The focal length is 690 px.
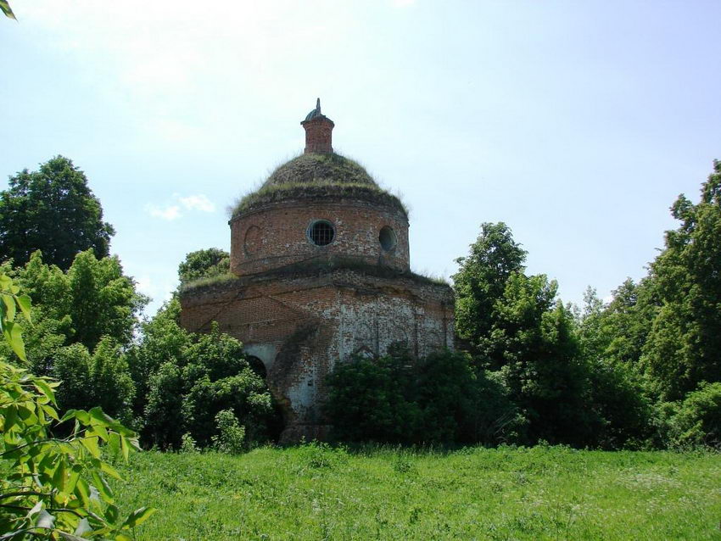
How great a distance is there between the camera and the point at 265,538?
8.68 m

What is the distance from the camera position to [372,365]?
52.9ft

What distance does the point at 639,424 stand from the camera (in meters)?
21.5

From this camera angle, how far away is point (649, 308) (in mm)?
31453

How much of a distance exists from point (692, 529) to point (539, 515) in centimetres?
207

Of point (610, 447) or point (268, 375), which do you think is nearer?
point (268, 375)

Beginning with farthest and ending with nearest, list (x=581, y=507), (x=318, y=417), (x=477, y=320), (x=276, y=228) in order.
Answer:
(x=477, y=320), (x=276, y=228), (x=318, y=417), (x=581, y=507)

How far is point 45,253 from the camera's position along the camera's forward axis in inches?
974

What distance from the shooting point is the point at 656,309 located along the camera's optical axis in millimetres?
29547

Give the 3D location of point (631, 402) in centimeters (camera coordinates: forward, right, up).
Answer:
(2162, 850, -414)

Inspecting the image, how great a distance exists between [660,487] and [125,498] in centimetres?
899

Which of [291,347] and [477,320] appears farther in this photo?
[477,320]

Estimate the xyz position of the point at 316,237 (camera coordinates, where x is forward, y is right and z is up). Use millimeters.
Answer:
(19703, -1248, 957)

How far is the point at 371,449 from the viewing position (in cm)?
1445

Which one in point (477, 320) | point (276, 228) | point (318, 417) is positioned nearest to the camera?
point (318, 417)

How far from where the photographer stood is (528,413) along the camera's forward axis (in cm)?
1939

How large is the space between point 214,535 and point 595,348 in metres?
16.8

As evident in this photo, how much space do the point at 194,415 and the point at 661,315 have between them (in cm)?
1767

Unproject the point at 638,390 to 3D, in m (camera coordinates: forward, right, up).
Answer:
(21.92, 8.83, -3.82)

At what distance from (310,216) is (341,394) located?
606 cm

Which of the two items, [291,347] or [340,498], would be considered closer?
[340,498]

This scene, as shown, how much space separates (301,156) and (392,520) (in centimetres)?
1448

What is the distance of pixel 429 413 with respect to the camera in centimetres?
1652
